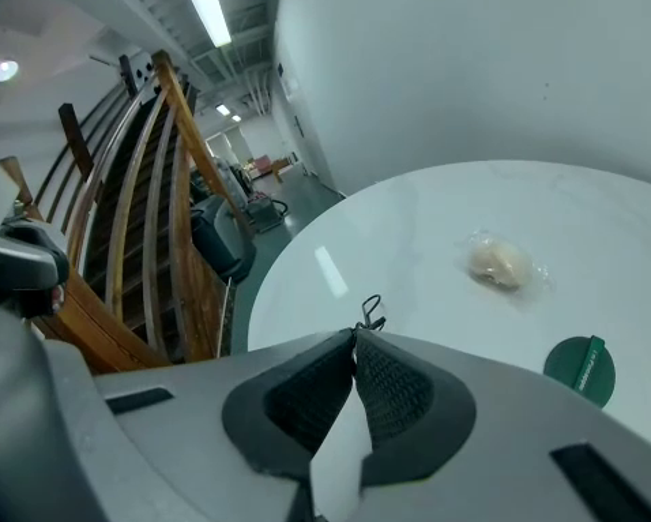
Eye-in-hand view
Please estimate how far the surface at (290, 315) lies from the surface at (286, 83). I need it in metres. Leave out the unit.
3.111

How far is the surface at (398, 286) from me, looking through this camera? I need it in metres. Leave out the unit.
0.213

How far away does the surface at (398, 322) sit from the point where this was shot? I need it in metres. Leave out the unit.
0.183

